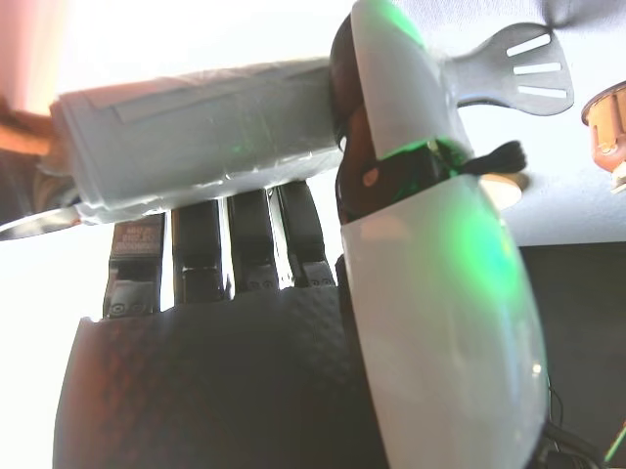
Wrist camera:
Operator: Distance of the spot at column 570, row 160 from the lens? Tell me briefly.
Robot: Measured from the camera, the spot at column 570, row 160 is 269 millimetres away.
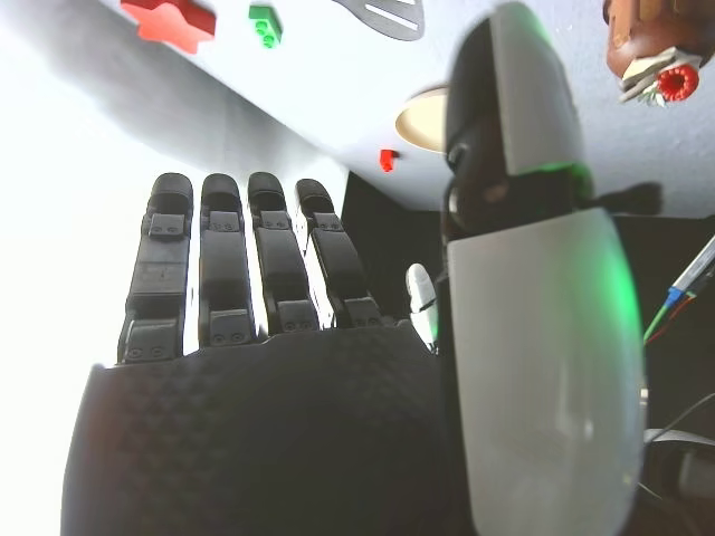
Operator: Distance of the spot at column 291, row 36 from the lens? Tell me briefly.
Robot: Measured from the camera, the spot at column 291, row 36 is 276 millimetres away.
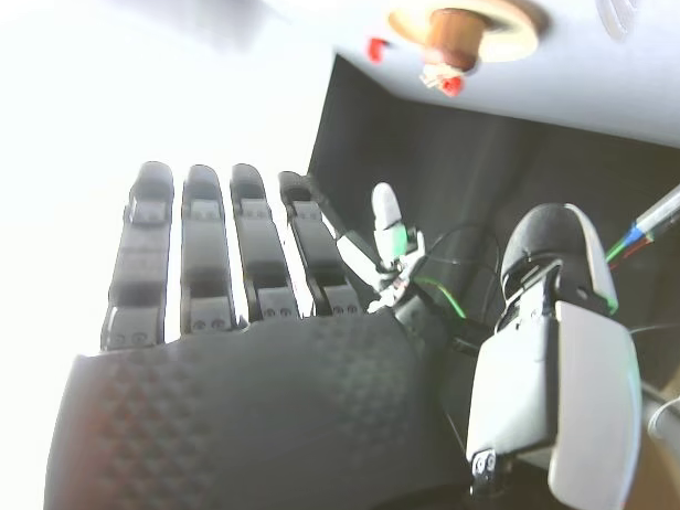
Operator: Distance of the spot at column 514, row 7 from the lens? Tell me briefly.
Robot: Measured from the camera, the spot at column 514, row 7 is 272 millimetres away.
